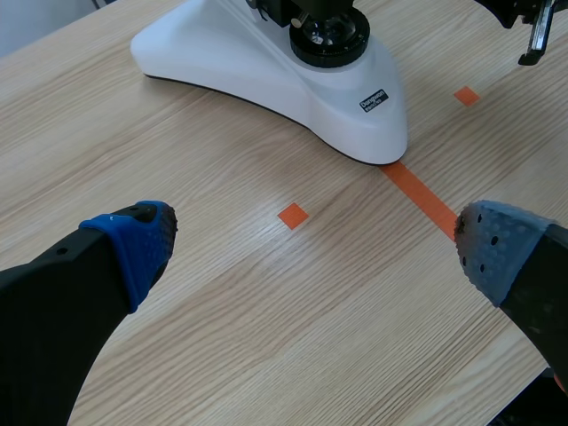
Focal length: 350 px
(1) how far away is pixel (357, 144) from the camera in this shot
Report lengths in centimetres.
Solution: 29.2 cm
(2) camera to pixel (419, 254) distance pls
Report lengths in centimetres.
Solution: 28.4 cm
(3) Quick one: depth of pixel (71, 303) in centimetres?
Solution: 7.3 cm
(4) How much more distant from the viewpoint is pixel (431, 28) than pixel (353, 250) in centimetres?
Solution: 9.6 cm
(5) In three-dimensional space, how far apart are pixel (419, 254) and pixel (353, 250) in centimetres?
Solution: 5.3 cm
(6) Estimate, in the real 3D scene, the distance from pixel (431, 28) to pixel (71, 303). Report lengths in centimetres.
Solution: 43.9 cm
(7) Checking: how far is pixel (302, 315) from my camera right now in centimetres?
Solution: 27.1 cm
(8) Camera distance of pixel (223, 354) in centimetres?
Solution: 26.3 cm
